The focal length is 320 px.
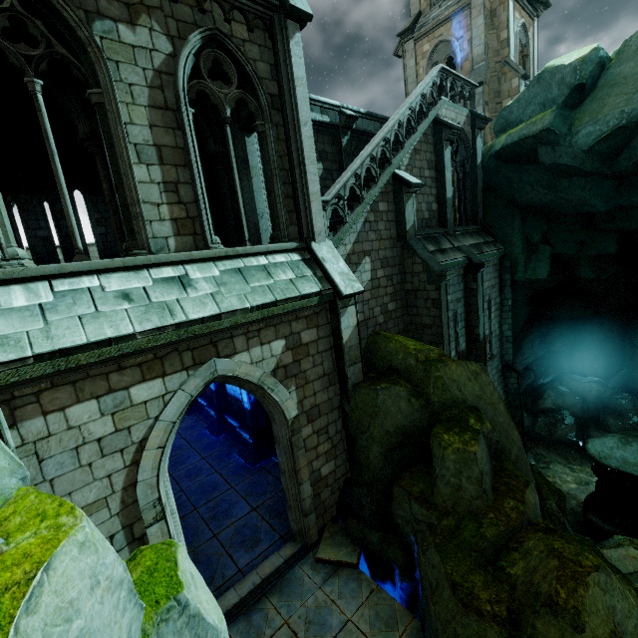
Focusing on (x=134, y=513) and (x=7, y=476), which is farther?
(x=134, y=513)

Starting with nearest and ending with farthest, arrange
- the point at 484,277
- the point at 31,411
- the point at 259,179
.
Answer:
1. the point at 31,411
2. the point at 259,179
3. the point at 484,277

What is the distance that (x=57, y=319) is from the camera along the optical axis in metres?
4.68

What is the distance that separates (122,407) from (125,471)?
1.09 metres

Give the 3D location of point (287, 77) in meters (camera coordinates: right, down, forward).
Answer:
(-0.74, -5.70, 7.52)

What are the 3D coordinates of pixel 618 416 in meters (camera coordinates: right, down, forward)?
(19.15, 6.21, 20.39)

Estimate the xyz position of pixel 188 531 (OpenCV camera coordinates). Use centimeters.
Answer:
(-364, 595, 891)

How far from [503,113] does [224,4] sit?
11.7 m

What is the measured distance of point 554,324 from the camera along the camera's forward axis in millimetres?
21703

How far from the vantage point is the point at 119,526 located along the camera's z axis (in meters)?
5.30

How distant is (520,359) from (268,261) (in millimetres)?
20340

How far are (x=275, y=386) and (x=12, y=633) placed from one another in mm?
5504

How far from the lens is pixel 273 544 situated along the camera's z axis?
26.7ft

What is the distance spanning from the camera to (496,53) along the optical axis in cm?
1738

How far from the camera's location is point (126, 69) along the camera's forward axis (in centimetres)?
561

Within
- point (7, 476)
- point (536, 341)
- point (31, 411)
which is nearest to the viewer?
point (7, 476)

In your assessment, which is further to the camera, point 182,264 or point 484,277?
point 484,277

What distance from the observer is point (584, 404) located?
21844 mm

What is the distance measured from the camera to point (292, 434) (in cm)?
750

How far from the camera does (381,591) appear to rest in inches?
270

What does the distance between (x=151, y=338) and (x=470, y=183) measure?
16094mm

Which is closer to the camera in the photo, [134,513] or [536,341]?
[134,513]

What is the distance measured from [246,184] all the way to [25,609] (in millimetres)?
9934
